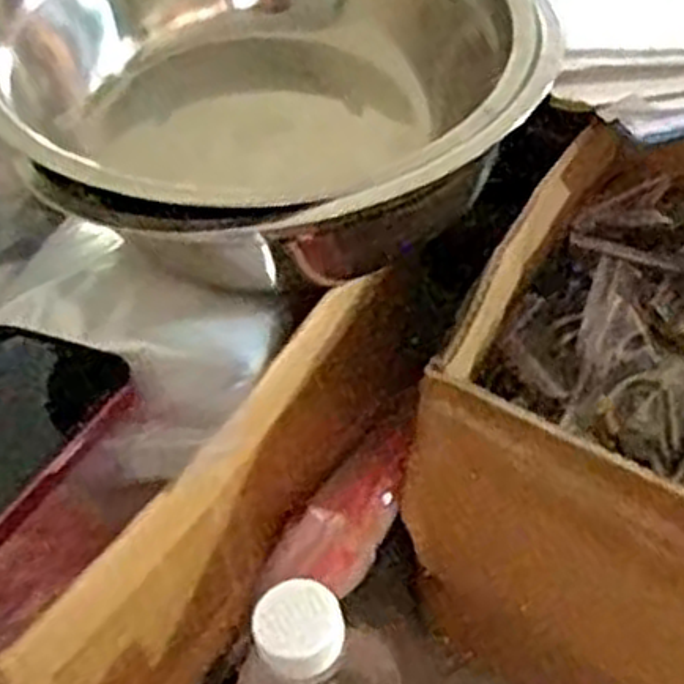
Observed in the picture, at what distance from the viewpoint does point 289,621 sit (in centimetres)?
40.1

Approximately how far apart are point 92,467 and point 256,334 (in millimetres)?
86

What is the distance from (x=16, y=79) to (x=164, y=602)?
0.783 ft

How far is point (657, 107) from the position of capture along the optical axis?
524 millimetres

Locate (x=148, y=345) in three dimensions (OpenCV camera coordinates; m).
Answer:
(-0.079, 0.001, 0.462)

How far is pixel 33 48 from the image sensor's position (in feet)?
1.685

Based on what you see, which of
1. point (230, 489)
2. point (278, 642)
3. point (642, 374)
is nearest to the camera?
point (278, 642)

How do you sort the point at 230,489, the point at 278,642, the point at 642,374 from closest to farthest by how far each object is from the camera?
1. the point at 278,642
2. the point at 230,489
3. the point at 642,374

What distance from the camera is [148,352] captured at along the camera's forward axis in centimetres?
46.0

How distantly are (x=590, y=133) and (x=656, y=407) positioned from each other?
13.4 cm

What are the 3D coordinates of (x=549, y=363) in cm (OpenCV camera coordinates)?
(10.2, 1.1, 53.5)

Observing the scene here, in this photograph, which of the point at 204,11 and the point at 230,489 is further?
the point at 204,11

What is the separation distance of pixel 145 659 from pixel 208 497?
6.7cm

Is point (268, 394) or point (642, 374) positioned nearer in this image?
point (268, 394)

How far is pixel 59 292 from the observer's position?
491 mm

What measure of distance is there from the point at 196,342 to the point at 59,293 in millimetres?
74

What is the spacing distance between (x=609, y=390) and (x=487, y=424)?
0.108 m

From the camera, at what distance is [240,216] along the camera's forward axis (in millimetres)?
407

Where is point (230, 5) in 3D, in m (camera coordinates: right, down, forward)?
(-0.055, -0.168, 0.548)

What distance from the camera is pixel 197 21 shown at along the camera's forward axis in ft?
1.825

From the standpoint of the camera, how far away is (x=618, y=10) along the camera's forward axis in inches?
22.36

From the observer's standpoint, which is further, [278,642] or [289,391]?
[289,391]

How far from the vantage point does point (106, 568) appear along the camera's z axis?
39.2cm
